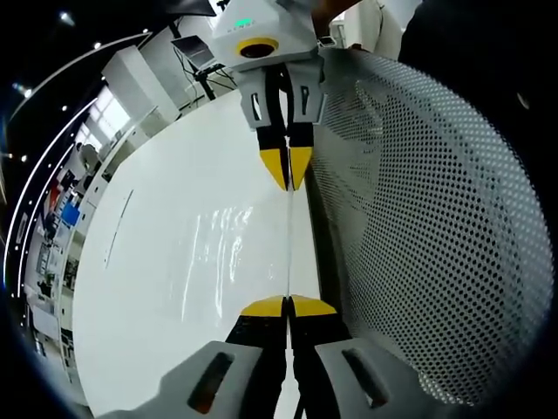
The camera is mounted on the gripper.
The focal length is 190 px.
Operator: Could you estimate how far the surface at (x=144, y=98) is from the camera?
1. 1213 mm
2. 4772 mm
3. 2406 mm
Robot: 3.
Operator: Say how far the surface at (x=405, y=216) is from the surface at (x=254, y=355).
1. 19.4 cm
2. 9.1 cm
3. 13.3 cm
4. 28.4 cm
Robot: 3.
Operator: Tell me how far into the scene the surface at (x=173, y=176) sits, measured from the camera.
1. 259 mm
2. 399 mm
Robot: 2.
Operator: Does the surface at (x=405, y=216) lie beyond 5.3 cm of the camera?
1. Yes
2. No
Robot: 1.
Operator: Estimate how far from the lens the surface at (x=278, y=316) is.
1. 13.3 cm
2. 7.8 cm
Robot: 2.
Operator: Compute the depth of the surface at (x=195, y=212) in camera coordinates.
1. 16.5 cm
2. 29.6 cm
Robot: 2.
